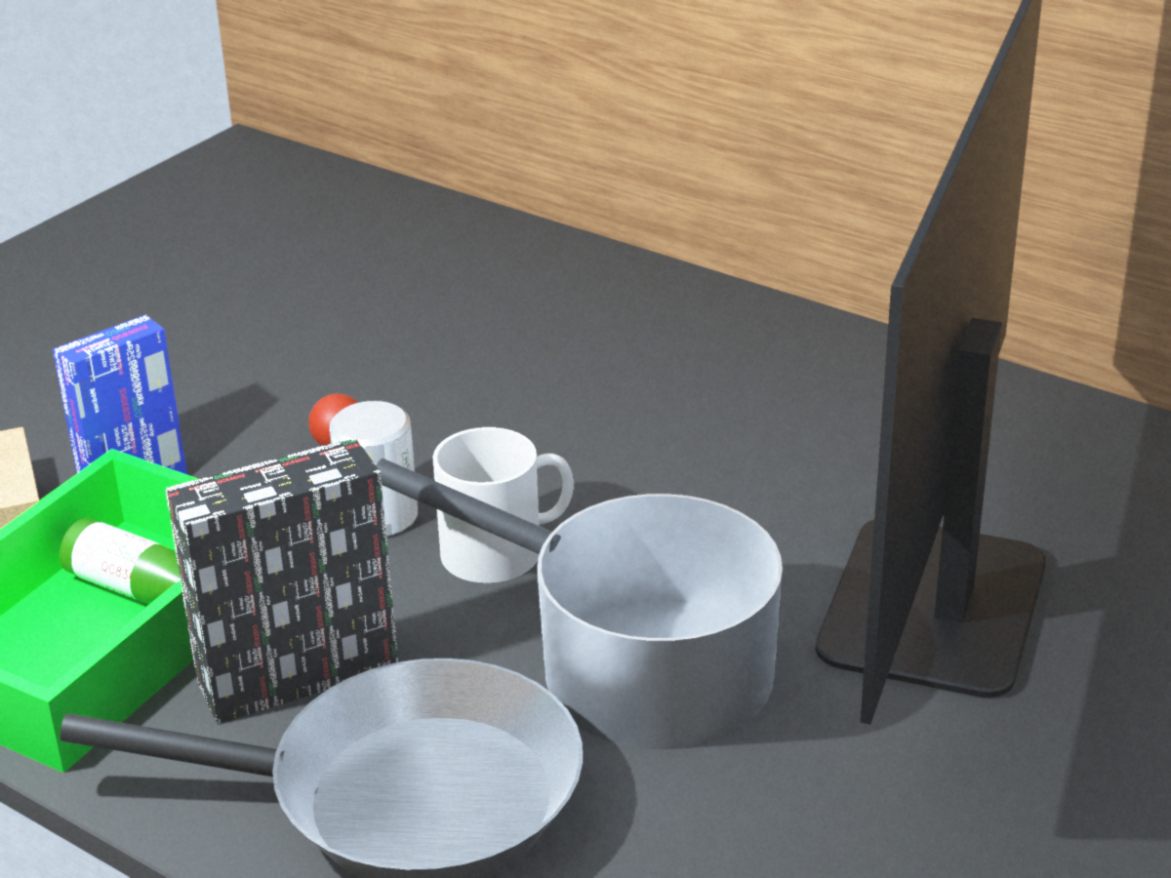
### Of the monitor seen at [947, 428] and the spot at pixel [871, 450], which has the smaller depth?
the monitor seen at [947, 428]

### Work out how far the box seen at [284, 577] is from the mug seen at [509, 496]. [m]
0.24 m

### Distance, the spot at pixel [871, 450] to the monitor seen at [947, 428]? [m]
0.37 m

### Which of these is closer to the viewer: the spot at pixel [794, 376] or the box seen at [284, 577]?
the box seen at [284, 577]

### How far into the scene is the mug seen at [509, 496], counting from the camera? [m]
1.77 m

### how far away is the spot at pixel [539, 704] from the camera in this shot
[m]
1.62 m

